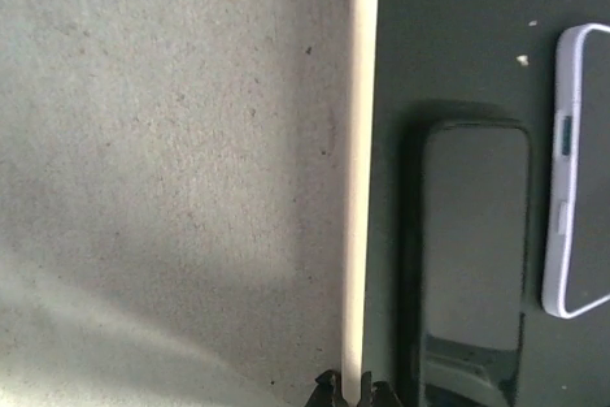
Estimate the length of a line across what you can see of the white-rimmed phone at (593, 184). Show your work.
Physical size: about 15.3 cm
Edge pixels: (586, 311), (603, 25)
Apparent size = sqrt((603 - 586)^2 + (311 - 25)^2) = 287 px
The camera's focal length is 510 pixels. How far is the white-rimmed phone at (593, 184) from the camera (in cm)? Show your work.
Depth = focal length * physical size / apparent size = 510 * 15.3 / 287 = 27.2 cm
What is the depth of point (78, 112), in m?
0.113
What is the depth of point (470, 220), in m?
0.214
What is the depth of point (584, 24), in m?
0.263
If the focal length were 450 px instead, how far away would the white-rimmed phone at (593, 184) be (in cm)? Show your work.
Depth = focal length * physical size / apparent size = 450 * 15.3 / 287 = 24.0 cm
